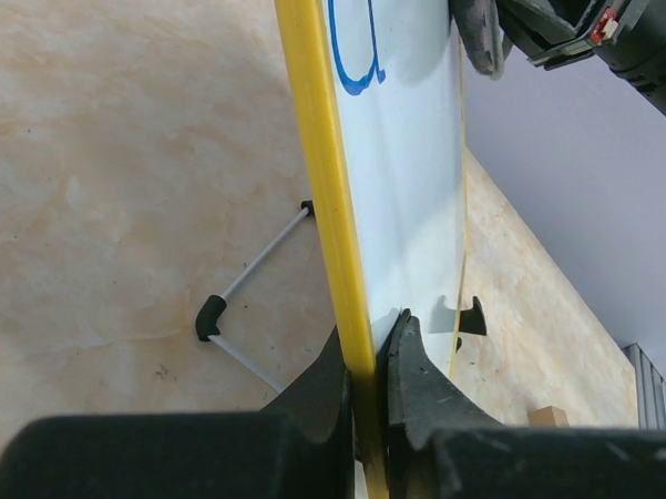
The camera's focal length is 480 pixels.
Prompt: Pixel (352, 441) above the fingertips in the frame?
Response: no

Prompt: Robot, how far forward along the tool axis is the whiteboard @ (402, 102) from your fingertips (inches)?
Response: 1.8 inches

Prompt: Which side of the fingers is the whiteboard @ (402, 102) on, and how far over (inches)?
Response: right 0.3 inches

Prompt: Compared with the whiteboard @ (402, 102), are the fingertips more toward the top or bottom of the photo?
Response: bottom

